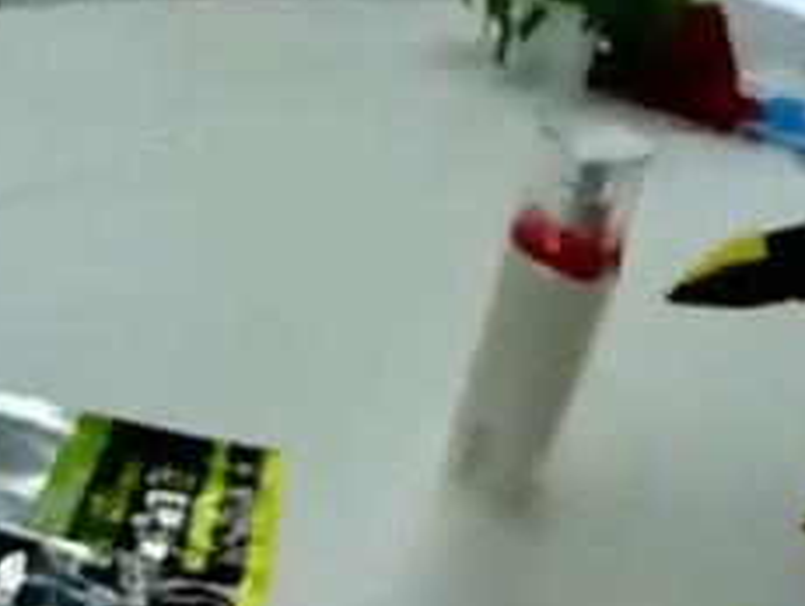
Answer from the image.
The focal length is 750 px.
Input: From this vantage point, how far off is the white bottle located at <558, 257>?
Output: Approximately 0.265 m
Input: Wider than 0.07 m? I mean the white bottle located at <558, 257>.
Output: No
